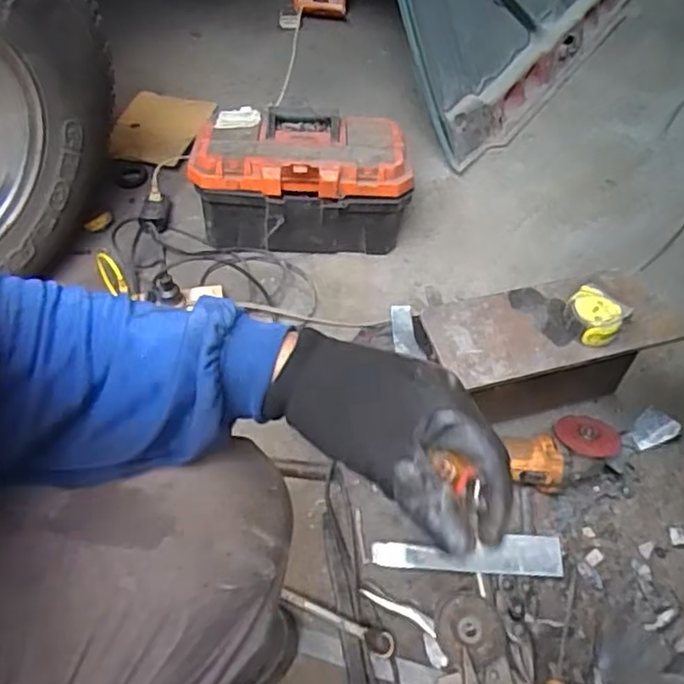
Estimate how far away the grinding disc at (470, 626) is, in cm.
80.7
